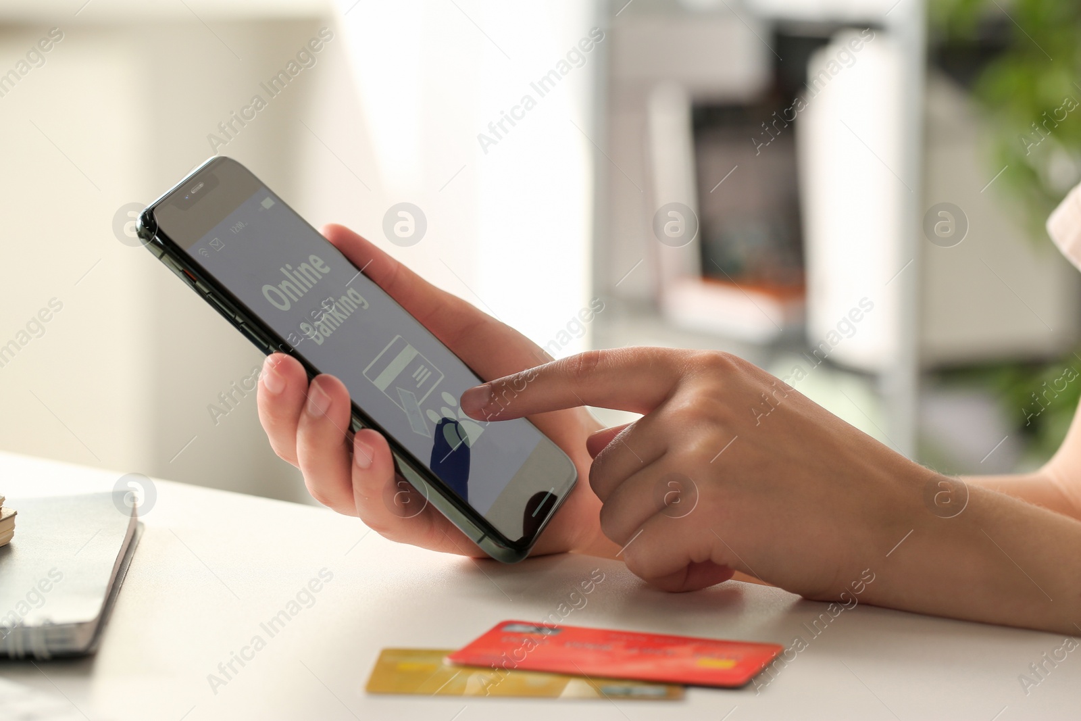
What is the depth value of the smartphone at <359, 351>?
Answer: 41.4cm
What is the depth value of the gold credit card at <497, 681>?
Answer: 32.4cm
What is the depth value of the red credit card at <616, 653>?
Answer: 33.9cm
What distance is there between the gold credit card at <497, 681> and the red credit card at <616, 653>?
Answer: 3.5cm
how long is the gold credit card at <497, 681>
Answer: 8.0cm
